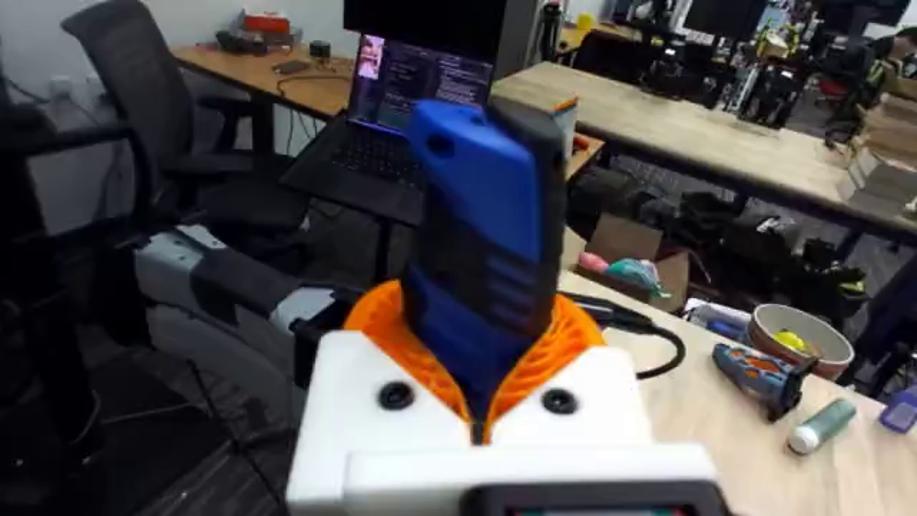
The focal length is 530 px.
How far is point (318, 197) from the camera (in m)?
1.022
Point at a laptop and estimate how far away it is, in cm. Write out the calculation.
Position in the image: (354, 169)
Edges: (348, 205), (434, 50)
Size in pixels = sqrt((434 - 348)^2 + (205 - 50)^2) = 177 px
True size ≈ 37.2 cm
Depth = focal length * true size / size in pixels = 530 * 37.2 / 177 = 111.4 cm
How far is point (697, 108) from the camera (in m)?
2.655
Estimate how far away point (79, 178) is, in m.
1.896
